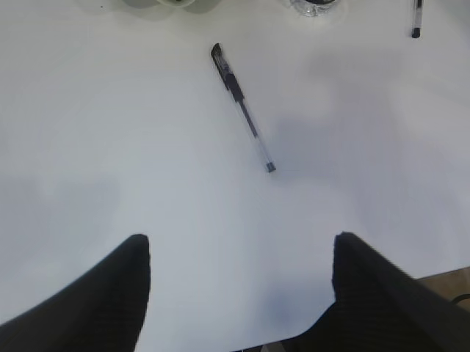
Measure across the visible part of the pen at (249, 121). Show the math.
True span ≈ 14.8 cm
Endpoints: (213, 47), (273, 170)
Apparent span = √((273 - 213)² + (170 - 47)²) = 137 px
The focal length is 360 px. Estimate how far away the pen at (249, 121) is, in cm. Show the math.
Distance = focal length × true span / apparent span = 360 × 14.8 / 137 = 38.9 cm
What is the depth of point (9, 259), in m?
0.339
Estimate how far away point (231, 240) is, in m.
0.354
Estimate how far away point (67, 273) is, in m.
0.339
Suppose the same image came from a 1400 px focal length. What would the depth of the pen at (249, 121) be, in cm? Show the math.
Distance = focal length × true span / apparent span = 1400 × 14.8 / 137 = 151.2 cm
